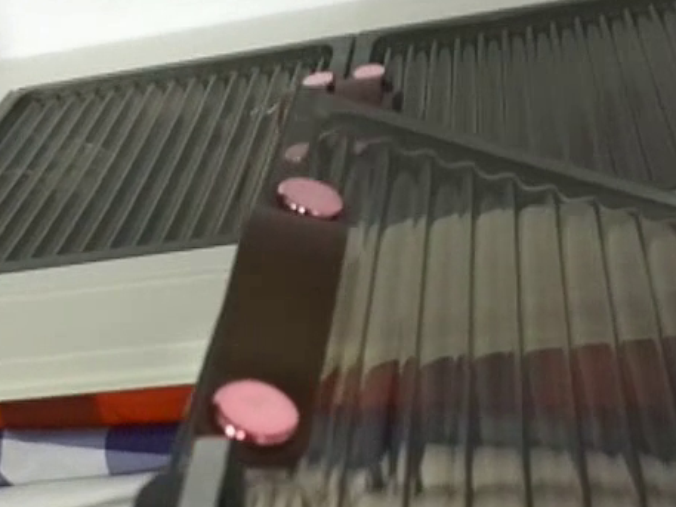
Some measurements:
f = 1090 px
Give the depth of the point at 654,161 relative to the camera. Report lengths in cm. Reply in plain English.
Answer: In this image, the depth of the point at 654,161 is roughly 39.8 centimetres.
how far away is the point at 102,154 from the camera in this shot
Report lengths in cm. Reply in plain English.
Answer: The point at 102,154 appears at a camera distance of 51.4 centimetres.
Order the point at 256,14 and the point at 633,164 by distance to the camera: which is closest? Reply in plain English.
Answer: Between the point at 256,14 and the point at 633,164, the lens is nearest to the point at 633,164.
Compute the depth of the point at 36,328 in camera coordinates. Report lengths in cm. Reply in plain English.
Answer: From where the picture was taken, the point at 36,328 is about 37.9 centimetres away.
